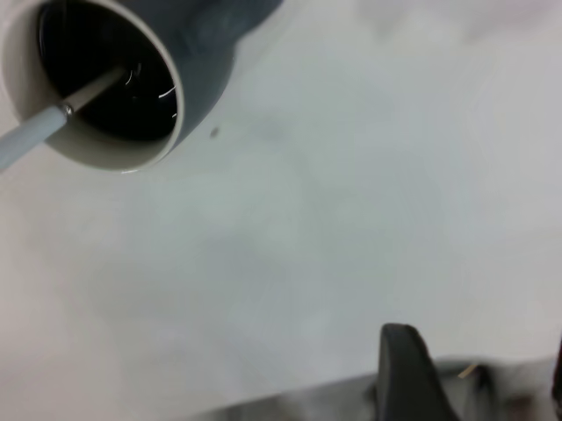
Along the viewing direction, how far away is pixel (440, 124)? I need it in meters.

~0.316 meters

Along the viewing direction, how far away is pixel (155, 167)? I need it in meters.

~0.359 meters

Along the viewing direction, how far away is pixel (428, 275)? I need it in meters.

~0.381 meters

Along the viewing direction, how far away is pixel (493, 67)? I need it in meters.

~0.292 meters

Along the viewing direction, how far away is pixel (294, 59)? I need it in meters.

~0.303 meters

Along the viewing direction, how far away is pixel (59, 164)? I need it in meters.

~0.367 meters

